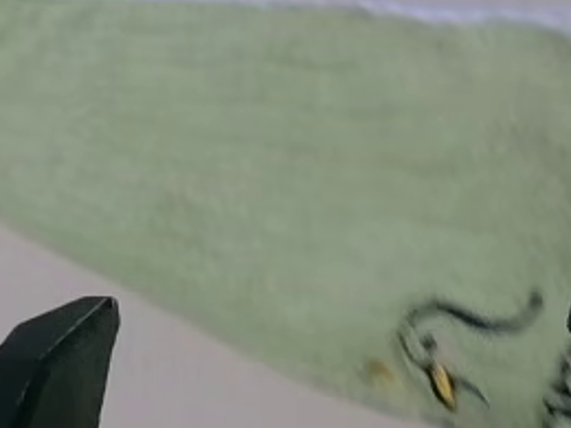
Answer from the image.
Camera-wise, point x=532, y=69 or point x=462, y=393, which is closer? Point x=462, y=393
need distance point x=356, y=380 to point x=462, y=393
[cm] 2.3 cm
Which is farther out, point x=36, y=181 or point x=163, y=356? Point x=36, y=181
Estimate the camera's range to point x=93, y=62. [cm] 29.2 cm
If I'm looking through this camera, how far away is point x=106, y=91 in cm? 27.7 cm
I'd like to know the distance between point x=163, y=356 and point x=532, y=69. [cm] 10.5 cm
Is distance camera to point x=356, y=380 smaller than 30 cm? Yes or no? Yes
